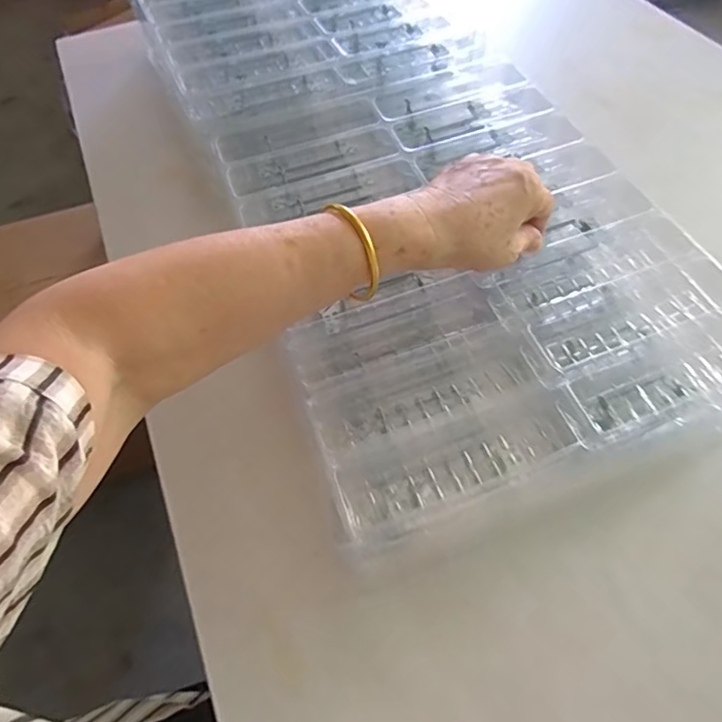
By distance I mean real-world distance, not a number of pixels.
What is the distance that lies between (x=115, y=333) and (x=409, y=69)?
458mm

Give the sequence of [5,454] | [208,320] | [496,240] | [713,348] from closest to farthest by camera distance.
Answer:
[5,454] → [208,320] → [496,240] → [713,348]

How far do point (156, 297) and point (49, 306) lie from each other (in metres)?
0.056

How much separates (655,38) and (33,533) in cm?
91.0

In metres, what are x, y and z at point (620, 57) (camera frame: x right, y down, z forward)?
(0.357, -0.417, 0.714)

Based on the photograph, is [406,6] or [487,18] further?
[487,18]

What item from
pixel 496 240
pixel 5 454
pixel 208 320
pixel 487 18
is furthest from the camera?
pixel 487 18

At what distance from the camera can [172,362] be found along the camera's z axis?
32.6 cm

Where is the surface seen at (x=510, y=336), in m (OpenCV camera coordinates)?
(0.119, -0.020, 0.425)

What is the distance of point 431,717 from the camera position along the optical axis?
36.5 cm

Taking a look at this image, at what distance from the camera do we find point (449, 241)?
1.128ft

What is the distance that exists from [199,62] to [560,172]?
0.390 meters

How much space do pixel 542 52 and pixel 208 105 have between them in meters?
0.474

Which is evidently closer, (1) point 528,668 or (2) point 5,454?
(2) point 5,454

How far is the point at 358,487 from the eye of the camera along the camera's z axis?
36.8 cm

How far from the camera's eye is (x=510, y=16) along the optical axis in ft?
2.452

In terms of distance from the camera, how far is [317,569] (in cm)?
42.0

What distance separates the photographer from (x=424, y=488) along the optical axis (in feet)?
1.228

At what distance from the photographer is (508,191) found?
0.360 metres

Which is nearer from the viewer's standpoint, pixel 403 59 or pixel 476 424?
pixel 476 424

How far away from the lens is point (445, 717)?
364 millimetres

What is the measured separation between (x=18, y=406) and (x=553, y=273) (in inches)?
15.34

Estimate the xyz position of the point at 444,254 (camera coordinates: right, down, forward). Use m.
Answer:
(0.055, -0.070, 0.349)
